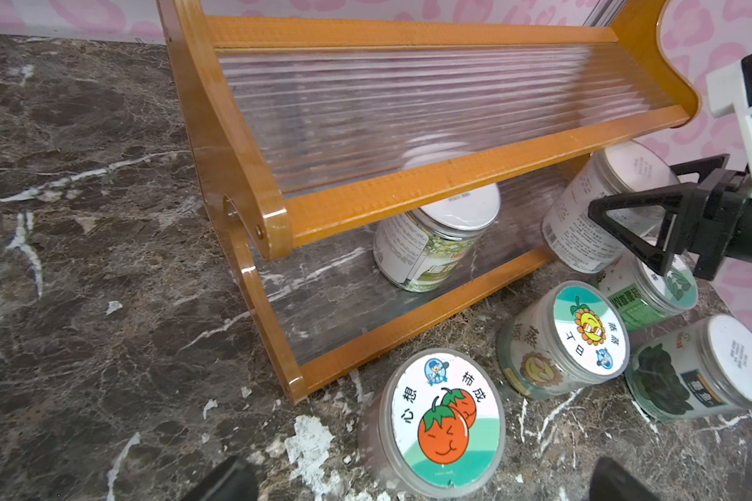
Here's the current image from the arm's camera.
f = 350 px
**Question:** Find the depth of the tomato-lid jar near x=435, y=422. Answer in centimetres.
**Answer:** Approximately 21.6 cm.

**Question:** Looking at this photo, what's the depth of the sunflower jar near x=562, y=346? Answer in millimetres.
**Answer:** It's roughly 280 mm from the lens.

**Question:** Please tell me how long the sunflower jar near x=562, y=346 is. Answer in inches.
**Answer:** Looks like 4.5 in.

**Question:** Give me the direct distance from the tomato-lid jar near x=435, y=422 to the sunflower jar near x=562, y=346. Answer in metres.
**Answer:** roughly 0.128 m

